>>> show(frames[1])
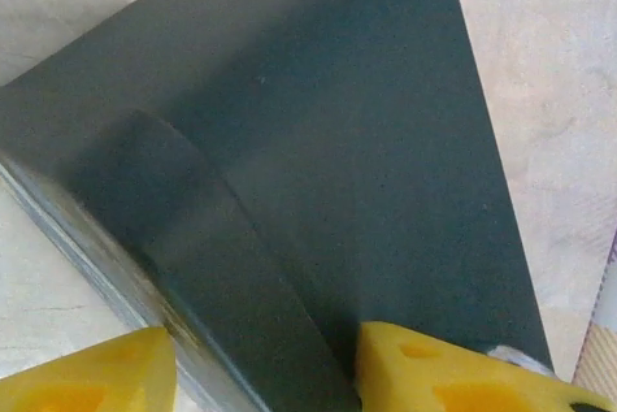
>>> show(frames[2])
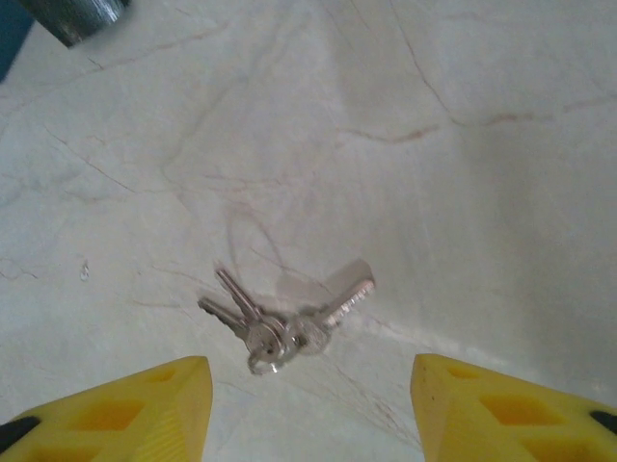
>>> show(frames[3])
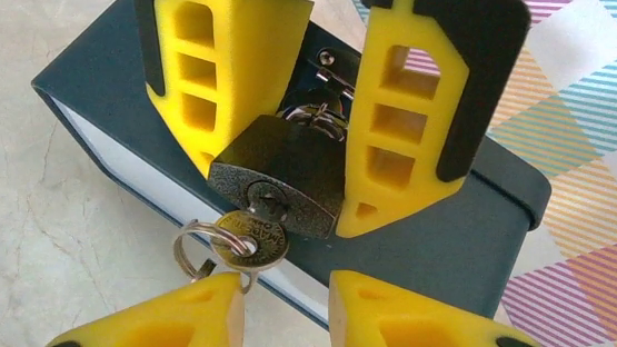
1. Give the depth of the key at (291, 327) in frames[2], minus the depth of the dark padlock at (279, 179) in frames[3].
4.0 cm
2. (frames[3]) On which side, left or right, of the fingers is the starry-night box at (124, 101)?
Left
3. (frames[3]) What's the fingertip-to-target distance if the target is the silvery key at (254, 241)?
Around 2.3 cm
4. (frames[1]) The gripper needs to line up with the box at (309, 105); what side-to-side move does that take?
0.6 cm right
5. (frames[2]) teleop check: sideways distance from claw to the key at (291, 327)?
0.7 cm left
